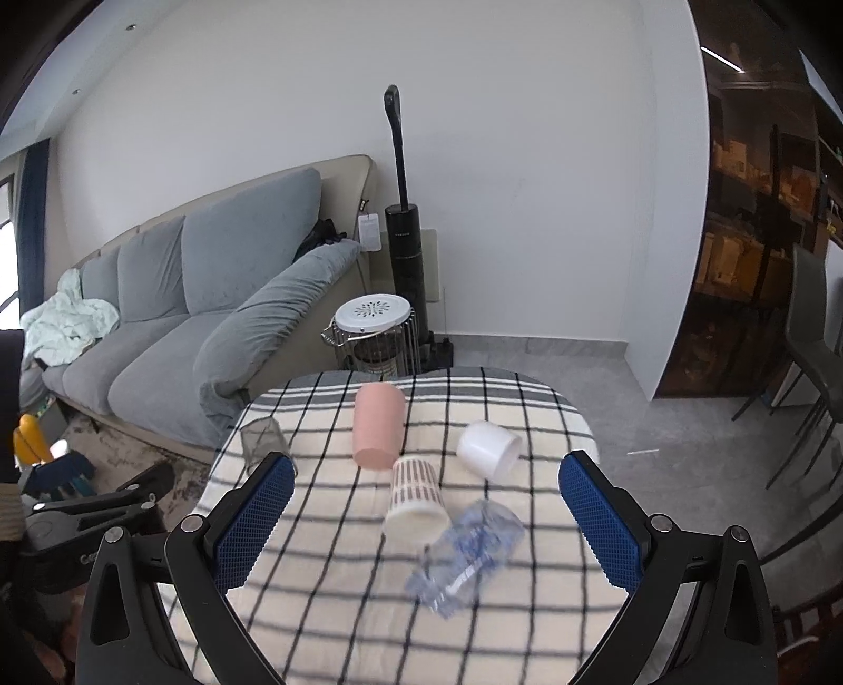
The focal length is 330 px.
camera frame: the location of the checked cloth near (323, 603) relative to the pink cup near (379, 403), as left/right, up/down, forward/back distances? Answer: 4.7 centimetres left, then 20.2 centimetres down, then 16.7 centimetres back.
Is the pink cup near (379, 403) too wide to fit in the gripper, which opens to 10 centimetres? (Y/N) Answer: N.
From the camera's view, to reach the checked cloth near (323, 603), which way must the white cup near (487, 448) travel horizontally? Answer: Left.
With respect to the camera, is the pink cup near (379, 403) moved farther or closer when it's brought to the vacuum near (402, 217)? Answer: Farther.
